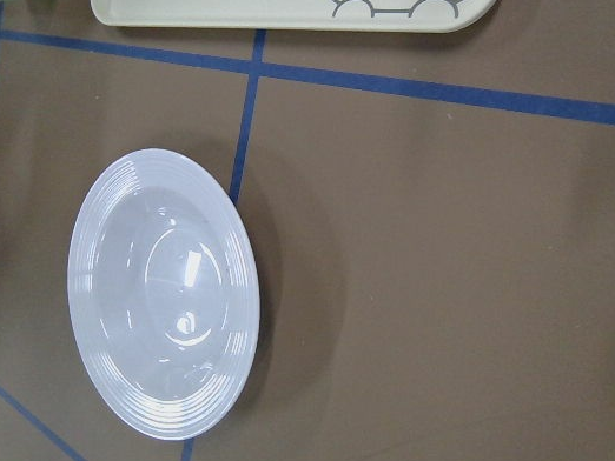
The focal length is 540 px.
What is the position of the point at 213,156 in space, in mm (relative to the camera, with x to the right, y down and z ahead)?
(-73, -58, 428)

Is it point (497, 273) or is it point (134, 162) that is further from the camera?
point (134, 162)

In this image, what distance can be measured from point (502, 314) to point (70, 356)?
440 millimetres

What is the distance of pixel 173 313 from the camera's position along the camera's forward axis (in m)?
0.45

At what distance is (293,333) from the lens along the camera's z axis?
38.8 cm

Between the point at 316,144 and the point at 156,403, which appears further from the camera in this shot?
the point at 156,403

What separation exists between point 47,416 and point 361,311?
1.355 ft

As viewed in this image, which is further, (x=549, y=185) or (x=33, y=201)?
(x=33, y=201)

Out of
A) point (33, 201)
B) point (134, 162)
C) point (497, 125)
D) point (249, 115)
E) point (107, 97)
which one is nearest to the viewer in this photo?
point (497, 125)

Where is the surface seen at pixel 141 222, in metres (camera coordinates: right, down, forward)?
(-0.136, -0.007, 0.456)

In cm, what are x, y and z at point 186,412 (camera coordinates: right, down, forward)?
(-8.9, 13.5, 41.2)

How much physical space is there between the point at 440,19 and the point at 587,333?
19.2cm

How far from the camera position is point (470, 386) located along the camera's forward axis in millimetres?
313

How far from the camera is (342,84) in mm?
355

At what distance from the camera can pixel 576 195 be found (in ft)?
0.90

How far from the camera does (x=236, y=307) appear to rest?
0.38m

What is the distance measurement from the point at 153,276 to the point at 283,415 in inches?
6.29

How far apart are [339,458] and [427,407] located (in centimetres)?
7.9

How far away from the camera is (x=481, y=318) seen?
307mm

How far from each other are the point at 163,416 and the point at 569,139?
1.134 feet

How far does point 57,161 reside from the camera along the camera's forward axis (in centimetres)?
56.2

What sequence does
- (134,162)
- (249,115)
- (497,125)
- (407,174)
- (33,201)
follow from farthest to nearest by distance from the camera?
(33,201)
(134,162)
(249,115)
(407,174)
(497,125)

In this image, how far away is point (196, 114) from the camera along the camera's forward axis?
0.44m
